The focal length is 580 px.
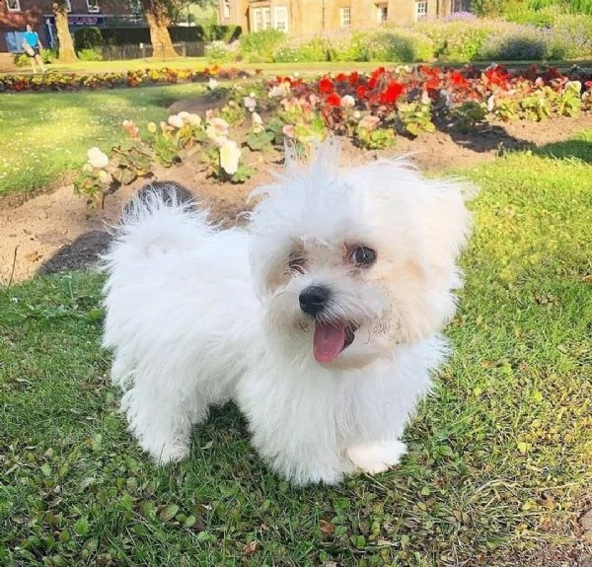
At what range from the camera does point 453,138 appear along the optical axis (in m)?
7.54

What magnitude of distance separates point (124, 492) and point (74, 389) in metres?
0.87

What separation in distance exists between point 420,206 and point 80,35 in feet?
132

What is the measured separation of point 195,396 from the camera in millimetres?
2564

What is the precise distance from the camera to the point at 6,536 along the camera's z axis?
89.5 inches

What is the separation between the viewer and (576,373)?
3.12 meters

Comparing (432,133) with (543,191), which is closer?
(543,191)

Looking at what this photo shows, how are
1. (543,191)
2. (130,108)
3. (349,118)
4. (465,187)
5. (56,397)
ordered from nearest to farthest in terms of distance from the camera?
(465,187), (56,397), (543,191), (349,118), (130,108)

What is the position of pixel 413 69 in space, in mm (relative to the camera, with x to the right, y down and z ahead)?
(2159, -3921, 10594)

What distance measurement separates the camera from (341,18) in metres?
34.2

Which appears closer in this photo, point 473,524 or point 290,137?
point 473,524

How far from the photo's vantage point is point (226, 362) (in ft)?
7.78

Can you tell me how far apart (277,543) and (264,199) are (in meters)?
1.32

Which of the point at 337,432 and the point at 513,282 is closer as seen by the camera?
the point at 337,432

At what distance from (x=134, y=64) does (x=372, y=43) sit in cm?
1069

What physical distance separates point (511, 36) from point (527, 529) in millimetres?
22120

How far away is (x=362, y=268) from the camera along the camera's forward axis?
1.87 m

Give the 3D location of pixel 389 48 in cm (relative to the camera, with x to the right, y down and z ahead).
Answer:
(366, -921, 2269)

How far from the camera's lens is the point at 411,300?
1.91 m

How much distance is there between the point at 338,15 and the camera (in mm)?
34062

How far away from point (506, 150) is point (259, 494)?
19.7 feet

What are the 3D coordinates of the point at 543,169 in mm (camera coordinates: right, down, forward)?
(2676, -1239, 6262)

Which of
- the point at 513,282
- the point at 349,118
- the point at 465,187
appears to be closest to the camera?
the point at 465,187
